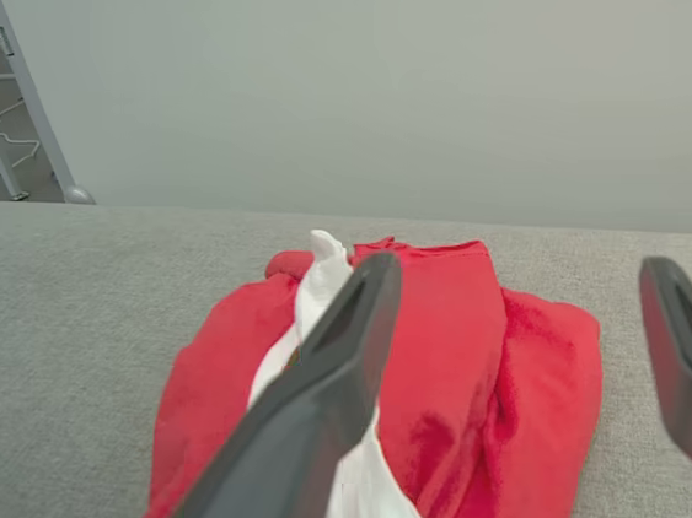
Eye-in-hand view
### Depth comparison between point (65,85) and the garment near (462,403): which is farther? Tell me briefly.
Of the pair point (65,85) and the garment near (462,403), the one farther out is point (65,85).

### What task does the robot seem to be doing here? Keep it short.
Handling or folding a garment

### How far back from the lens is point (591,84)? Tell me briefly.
Point (591,84) sits 0.525 m from the camera.

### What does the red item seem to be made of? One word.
Fabric

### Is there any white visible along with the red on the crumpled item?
Yes, a white strip runs along the red material.

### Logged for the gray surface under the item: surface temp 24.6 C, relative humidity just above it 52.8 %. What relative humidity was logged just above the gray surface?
The logged relative humidity was 52.8 %.

